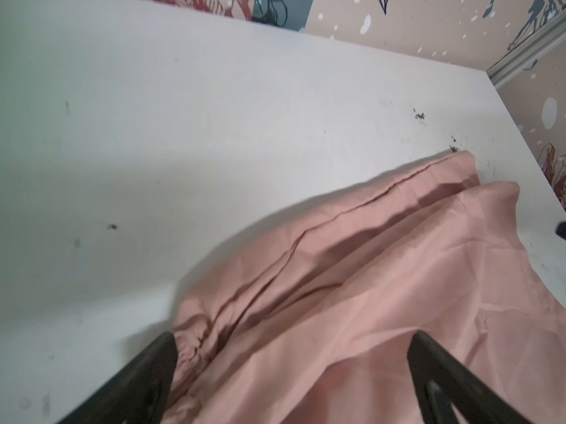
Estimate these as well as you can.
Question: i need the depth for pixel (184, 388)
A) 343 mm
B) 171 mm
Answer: B

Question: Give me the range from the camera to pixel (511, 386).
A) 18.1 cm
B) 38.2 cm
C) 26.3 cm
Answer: C

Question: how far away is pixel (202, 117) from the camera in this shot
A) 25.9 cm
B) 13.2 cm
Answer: A

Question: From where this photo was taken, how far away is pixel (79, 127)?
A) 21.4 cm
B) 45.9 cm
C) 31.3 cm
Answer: A

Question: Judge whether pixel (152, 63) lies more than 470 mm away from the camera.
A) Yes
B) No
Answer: B

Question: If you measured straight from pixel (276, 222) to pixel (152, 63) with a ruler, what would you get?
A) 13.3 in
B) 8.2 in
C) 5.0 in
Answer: B

